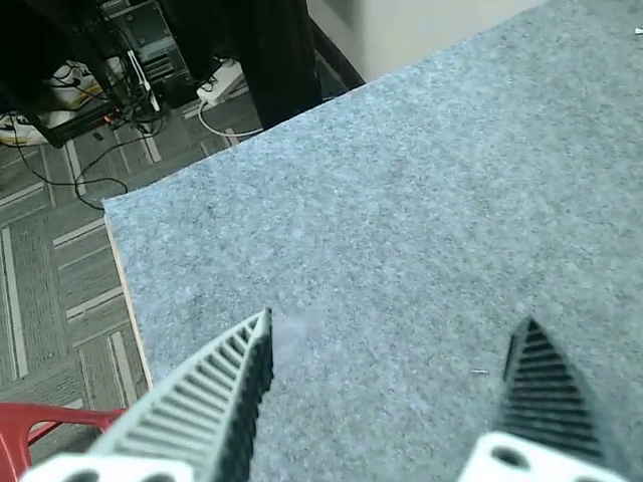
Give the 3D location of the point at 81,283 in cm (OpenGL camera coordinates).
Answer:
(-68.6, -12.1, -131.2)

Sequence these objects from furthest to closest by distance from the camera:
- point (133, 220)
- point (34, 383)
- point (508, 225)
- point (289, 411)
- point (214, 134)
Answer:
point (214, 134)
point (34, 383)
point (133, 220)
point (508, 225)
point (289, 411)

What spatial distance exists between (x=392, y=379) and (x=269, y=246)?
13.5 cm

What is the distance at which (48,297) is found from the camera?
1.309m

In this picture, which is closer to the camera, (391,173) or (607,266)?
(607,266)

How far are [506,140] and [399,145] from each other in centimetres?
8.5

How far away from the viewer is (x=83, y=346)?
121.9cm

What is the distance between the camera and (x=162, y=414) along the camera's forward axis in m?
0.086

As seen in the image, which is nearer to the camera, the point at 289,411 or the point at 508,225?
the point at 289,411

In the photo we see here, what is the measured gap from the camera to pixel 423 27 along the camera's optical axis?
3.205ft

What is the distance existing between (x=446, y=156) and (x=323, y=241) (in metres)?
0.123

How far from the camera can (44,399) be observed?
1169 millimetres

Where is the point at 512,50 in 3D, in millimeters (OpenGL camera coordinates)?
(173, 171, -407)

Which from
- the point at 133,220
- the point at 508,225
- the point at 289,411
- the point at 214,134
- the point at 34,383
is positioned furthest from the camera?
the point at 214,134

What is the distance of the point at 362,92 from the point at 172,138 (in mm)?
1250

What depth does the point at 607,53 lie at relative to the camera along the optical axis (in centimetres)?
38.9

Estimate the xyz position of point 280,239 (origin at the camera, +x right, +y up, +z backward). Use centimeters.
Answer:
(-3.0, 0.2, -35.5)

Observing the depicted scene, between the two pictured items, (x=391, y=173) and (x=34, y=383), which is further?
(x=34, y=383)

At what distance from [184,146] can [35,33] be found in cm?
60.2

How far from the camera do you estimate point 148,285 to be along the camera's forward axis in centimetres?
35.4

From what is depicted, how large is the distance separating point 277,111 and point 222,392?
1267 millimetres

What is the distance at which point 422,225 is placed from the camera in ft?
1.117

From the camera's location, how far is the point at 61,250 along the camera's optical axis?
4.525 feet
